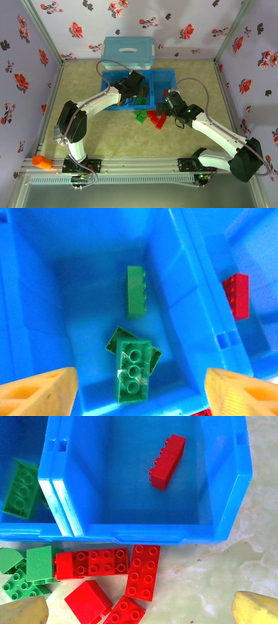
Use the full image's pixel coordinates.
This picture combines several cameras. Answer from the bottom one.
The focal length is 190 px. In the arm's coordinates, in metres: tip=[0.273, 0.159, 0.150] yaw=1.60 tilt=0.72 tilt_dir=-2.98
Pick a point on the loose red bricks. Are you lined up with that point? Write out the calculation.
Loose red bricks: pixel (143, 572)
Going straight down, the gripper lands at: (152, 591)
Offset right in the image ≈ -0.009 m
Offset up in the image ≈ 0.021 m
Image right, in the arm's axes = (cos(yaw), sin(yaw)) = (cos(1.60), sin(1.60)) = (-0.029, 1.000)
Image up, in the arm's axes = (-sin(yaw), cos(yaw)) = (-1.000, -0.029)
Move = offset right · image right + offset up · image up = -0.009 · (-0.029, 1.000) + 0.021 · (-1.000, -0.029) = (-0.021, -0.010) m
New position = tip + move = (0.273, 0.159) + (-0.021, -0.010) = (0.252, 0.149) m
Distance to move = √((-0.021)² + (-0.010)²) = 0.023 m
Lined up (within 0.02 m)? 0.023 ≥ 0.02, so no
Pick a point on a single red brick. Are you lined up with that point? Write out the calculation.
Single red brick: pixel (167, 461)
Going straight down, the gripper lands at: (152, 591)
Offset right in the image ≈ 0.027 m
Offset up in the image ≈ 0.152 m
Image right, in the arm's axes = (cos(yaw), sin(yaw)) = (cos(1.60), sin(1.60)) = (-0.029, 1.000)
Image up, in the arm's axes = (-sin(yaw), cos(yaw)) = (-1.000, -0.029)
Move = offset right · image right + offset up · image up = 0.027 · (-0.029, 1.000) + 0.152 · (-1.000, -0.029) = (-0.153, 0.023) m
New position = tip + move = (0.273, 0.159) + (-0.153, 0.023) = (0.120, 0.182) m
Distance to move = √((-0.153)² + 0.023²) = 0.155 m
Lined up (within 0.02 m)? 0.155 ≥ 0.02, so no
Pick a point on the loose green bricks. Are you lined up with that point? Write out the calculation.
Loose green bricks: pixel (39, 563)
Going straight down, the gripper lands at: (152, 591)
Offset right in the image ≈ -0.129 m
Offset up in the image ≈ 0.034 m
Image right, in the arm's axes = (cos(yaw), sin(yaw)) = (cos(1.60), sin(1.60)) = (-0.029, 1.000)
Image up, in the arm's axes = (-sin(yaw), cos(yaw)) = (-1.000, -0.029)
Move = offset right · image right + offset up · image up = -0.129 · (-0.029, 1.000) + 0.034 · (-1.000, -0.029) = (-0.030, -0.130) m
New position = tip + move = (0.273, 0.159) + (-0.030, -0.130) = (0.243, 0.029) m
Distance to move = √((-0.030)² + (-0.130)²) = 0.133 m
Lined up (within 0.02 m)? 0.133 ≥ 0.02, so no
